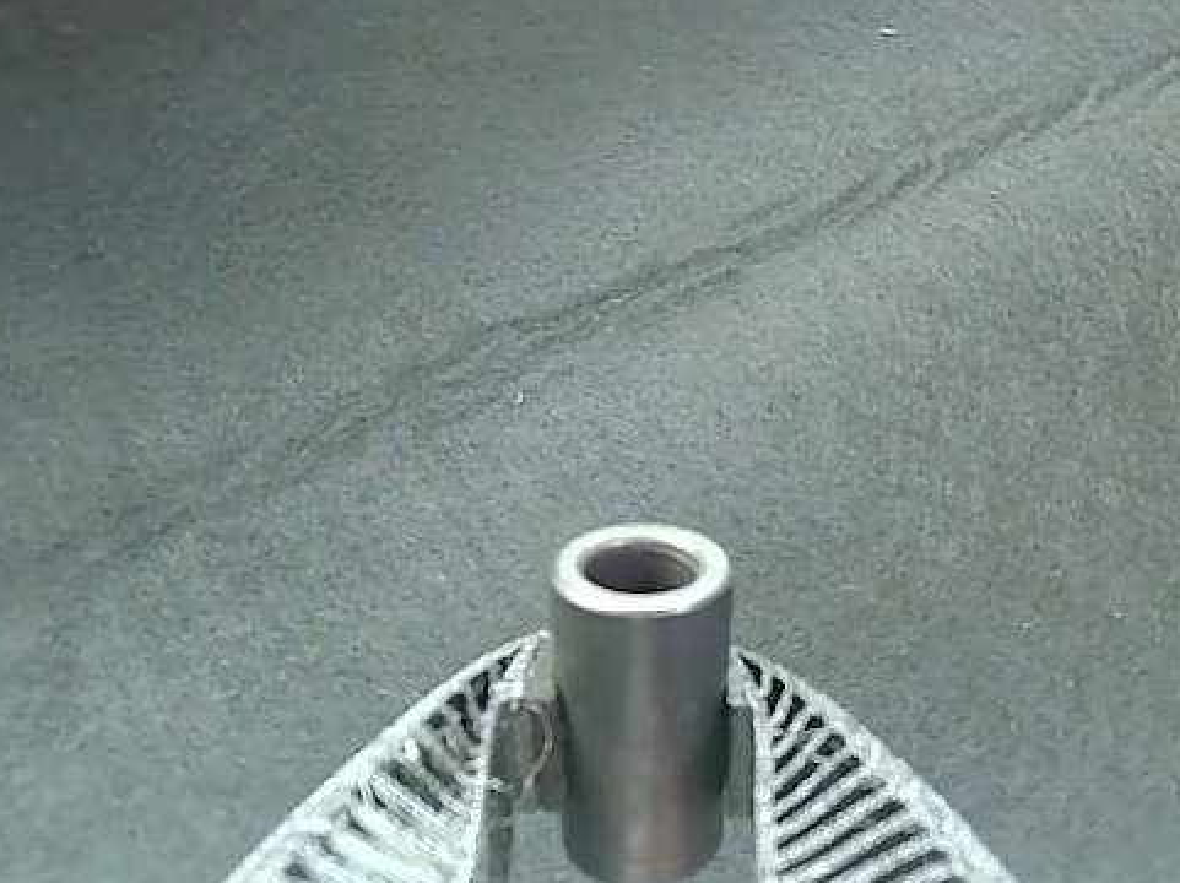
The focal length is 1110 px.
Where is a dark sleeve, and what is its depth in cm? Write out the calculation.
Pixel: (641, 737)
Edges: (560, 705), (727, 705)
Size in the image = 727 − 560 = 167 px
True size ≈ 1.8 cm
Distance = focal length × true size ÷ size in the image = 1110 × 1.8 ÷ 167 = 12.0 cm
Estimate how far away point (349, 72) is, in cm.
29.9
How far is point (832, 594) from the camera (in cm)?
22.8
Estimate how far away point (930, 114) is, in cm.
32.5
